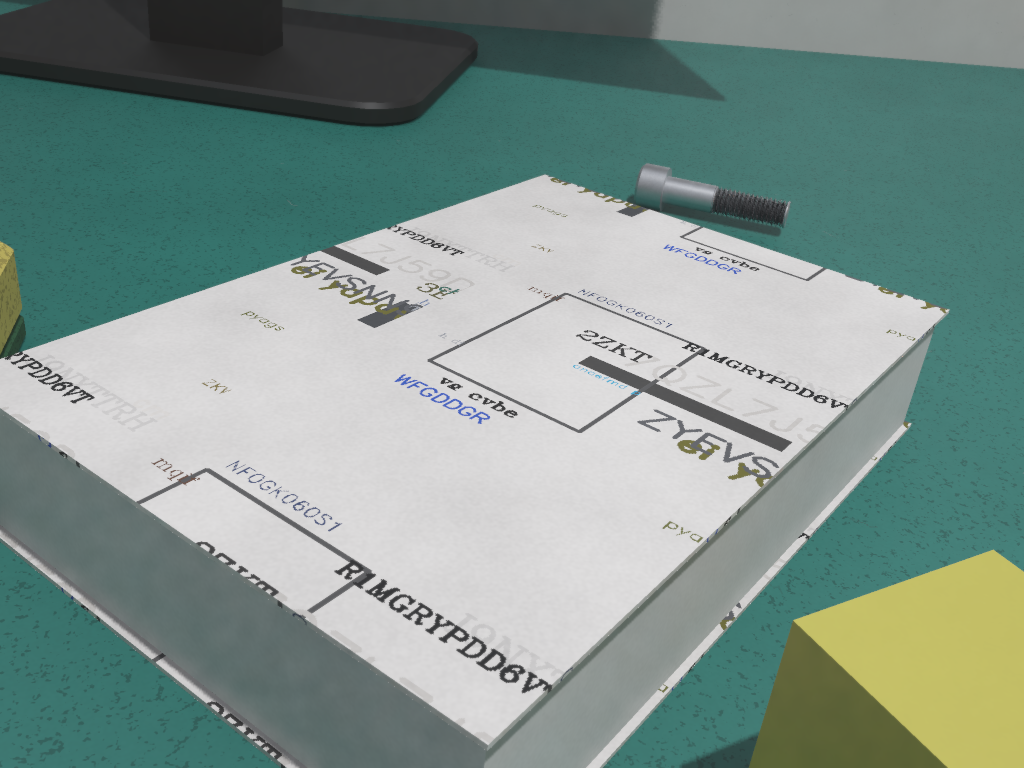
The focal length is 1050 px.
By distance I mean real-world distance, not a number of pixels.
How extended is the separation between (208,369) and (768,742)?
0.369 feet

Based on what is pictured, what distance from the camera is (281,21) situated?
0.496m

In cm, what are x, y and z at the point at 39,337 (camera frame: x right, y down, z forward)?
(-11.6, -1.1, 25.7)

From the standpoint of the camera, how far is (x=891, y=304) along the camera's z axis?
0.797 feet

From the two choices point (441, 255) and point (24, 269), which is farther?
point (24, 269)

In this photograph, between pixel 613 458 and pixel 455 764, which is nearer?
pixel 455 764

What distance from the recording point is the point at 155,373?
0.606ft

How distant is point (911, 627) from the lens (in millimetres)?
136

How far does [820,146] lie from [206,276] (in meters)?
0.299

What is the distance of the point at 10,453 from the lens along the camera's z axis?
0.588ft

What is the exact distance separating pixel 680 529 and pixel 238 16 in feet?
1.301

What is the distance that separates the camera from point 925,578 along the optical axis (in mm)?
145

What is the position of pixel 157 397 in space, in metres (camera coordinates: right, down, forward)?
(-0.060, 0.002, 0.178)

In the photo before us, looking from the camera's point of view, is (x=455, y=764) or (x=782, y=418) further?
(x=782, y=418)

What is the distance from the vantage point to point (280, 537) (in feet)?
0.489

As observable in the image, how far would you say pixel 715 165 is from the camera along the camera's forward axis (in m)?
0.435

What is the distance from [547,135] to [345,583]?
1.107 feet
